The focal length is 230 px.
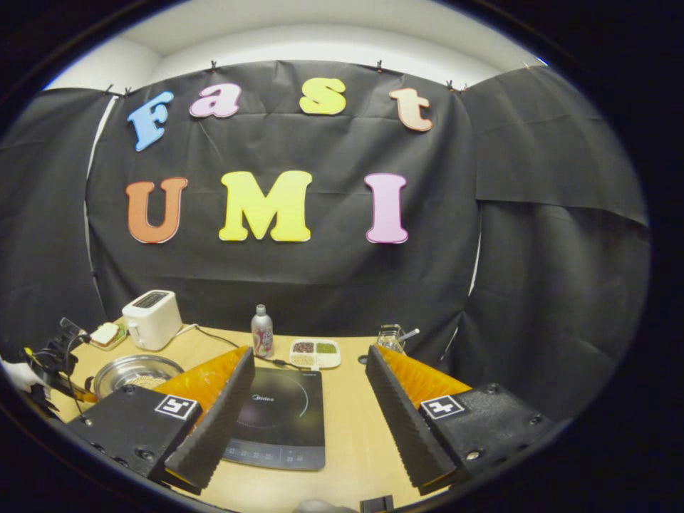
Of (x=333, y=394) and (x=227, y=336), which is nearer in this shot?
(x=333, y=394)

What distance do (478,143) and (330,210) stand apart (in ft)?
2.75

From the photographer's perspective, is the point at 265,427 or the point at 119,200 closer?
the point at 265,427

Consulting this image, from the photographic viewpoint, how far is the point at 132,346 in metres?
0.46

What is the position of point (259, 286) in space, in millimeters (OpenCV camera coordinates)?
(-314, 130, 841)

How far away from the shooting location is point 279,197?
0.81 m

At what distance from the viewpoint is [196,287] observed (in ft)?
2.61

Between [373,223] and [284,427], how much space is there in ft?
2.57

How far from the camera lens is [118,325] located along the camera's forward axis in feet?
1.67

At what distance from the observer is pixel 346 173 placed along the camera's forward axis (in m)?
0.83

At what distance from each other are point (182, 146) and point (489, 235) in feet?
4.49

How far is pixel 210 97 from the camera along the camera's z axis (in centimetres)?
68.5

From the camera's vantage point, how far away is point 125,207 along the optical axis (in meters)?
0.64

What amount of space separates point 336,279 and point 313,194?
1.233 feet

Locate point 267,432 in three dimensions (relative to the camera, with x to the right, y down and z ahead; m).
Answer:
(-0.125, 0.389, 0.300)

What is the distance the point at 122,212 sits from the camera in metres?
0.64

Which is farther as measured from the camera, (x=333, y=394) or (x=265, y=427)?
(x=333, y=394)
